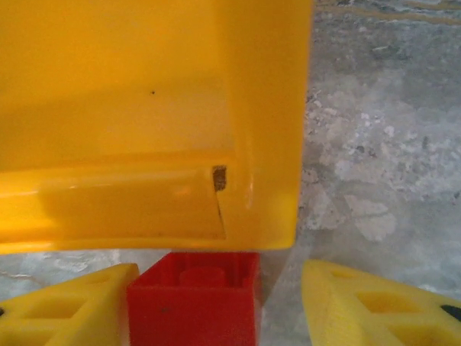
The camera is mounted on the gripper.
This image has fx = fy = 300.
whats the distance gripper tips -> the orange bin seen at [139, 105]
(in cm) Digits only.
6.3

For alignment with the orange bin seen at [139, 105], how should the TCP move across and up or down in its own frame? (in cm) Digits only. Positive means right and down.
-2.8, -4.6

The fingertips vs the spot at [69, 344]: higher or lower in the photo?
higher

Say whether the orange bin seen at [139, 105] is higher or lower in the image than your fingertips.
higher

